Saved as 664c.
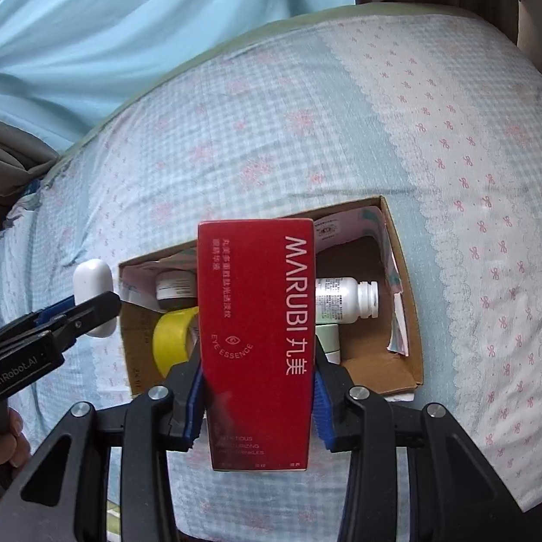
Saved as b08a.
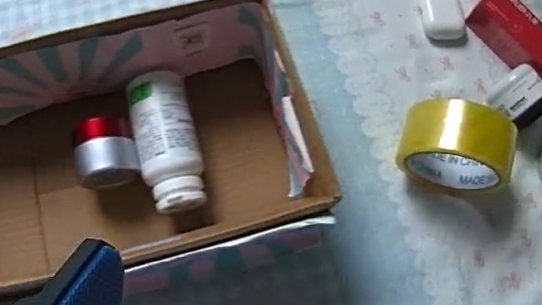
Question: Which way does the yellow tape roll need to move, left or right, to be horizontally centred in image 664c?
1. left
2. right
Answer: 2

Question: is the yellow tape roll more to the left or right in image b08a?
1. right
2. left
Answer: 1

